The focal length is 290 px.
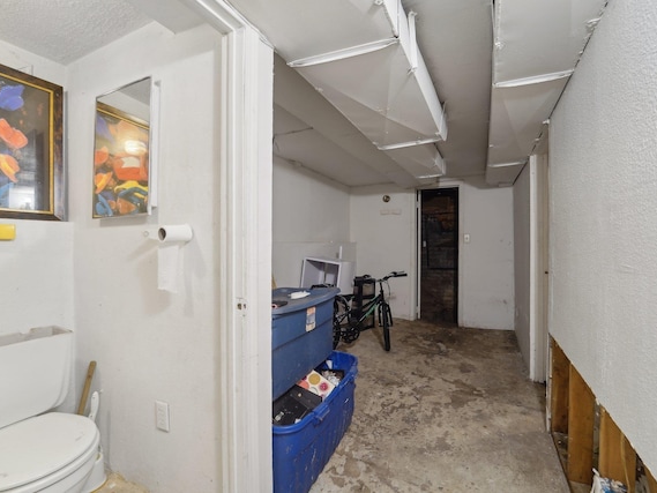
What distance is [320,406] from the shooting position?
140cm

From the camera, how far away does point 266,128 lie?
1.12m

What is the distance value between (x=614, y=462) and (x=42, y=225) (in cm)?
267

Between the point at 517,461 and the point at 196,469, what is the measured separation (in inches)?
63.1

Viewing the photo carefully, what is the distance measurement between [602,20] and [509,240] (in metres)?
3.31

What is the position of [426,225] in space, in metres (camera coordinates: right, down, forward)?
(1.51, -0.32, 4.39)

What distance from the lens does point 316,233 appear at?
373cm

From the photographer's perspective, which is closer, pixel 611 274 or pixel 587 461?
pixel 611 274

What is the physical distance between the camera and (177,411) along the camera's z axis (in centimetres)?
124

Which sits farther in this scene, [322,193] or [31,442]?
[322,193]

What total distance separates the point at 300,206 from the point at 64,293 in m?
2.25

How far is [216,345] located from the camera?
1.13 meters

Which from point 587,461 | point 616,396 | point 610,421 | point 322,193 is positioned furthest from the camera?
point 322,193

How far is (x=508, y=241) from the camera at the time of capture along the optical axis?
12.4ft

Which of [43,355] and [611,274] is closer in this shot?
[611,274]

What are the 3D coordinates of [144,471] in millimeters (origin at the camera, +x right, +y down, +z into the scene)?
(-813, 1003, 1342)

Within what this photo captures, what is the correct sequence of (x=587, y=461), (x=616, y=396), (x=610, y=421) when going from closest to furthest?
(x=616, y=396) → (x=610, y=421) → (x=587, y=461)

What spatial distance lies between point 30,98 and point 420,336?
379cm

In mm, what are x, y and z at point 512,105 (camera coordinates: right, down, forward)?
(996, -762, 1529)

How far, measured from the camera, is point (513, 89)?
4.52 ft

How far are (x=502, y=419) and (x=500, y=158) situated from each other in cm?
203

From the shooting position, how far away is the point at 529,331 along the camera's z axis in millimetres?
2503

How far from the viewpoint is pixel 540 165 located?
90.7 inches
